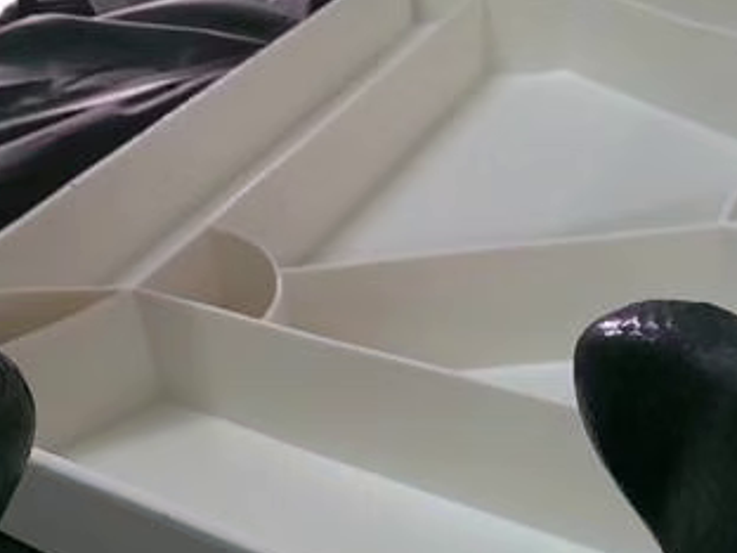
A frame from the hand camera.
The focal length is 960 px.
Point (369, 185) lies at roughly 29.1 cm from the camera.
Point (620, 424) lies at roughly 10.0 cm from the camera.
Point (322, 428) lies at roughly 20.2 cm from the camera.
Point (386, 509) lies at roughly 18.8 cm from the camera.
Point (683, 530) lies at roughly 9.2 cm from the camera.
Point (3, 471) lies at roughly 9.2 cm from the camera.
